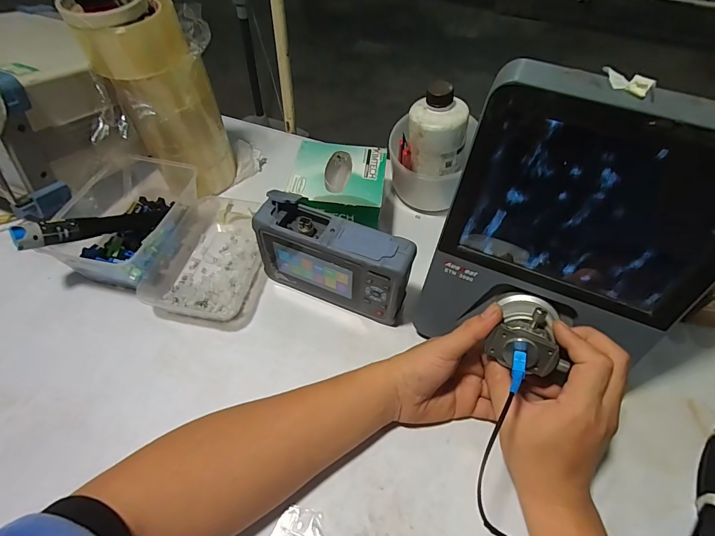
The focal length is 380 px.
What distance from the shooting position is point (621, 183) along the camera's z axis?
10.63 inches

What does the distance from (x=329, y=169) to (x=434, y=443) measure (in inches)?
13.53

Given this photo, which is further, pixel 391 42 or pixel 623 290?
pixel 391 42

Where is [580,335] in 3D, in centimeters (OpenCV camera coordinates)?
(18.6, 5.7, 31.7)

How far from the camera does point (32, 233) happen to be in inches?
15.36

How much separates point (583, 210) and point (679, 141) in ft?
0.227

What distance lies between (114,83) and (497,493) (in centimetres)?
57.5

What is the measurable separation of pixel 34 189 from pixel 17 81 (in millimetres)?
116

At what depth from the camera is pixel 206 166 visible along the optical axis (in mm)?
526

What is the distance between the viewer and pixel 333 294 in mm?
441

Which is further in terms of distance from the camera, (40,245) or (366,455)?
(40,245)

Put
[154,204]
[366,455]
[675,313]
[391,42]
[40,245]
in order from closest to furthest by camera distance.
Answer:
[675,313] < [366,455] < [40,245] < [154,204] < [391,42]

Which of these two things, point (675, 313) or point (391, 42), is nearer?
point (675, 313)

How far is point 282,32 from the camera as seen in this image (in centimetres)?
54.4

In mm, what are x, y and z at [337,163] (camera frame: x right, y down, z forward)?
(-27, -139, 502)

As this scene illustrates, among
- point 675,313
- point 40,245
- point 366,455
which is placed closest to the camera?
point 675,313

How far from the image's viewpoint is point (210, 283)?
1.504 feet

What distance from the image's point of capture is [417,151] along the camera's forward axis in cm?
47.6

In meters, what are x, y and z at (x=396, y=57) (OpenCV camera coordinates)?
(0.250, -1.340, 2.407)

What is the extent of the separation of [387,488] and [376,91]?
2270mm

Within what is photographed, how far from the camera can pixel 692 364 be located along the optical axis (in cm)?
42.0

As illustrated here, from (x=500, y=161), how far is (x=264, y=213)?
23.3 centimetres

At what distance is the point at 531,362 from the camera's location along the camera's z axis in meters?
0.316
